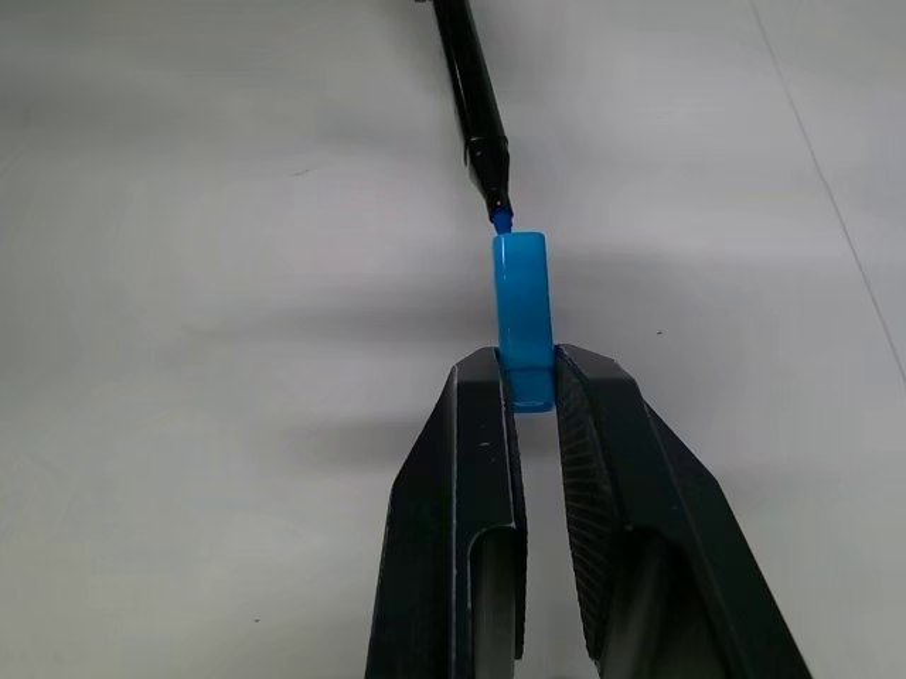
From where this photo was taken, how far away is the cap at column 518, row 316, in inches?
4 inches
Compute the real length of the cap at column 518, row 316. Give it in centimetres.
3 centimetres
